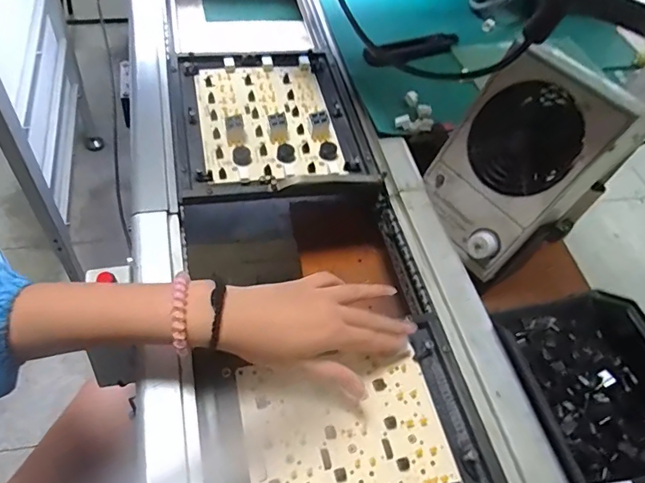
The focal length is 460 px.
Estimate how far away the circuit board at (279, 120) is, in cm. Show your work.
Endpoints: (198, 123), (332, 123)
Real size ≈ 17.1 cm
Size in the image = 332 - 198 = 134 px
Distance = focal length * real size / size in the image = 460 * 17.1 / 134 = 58.7 cm
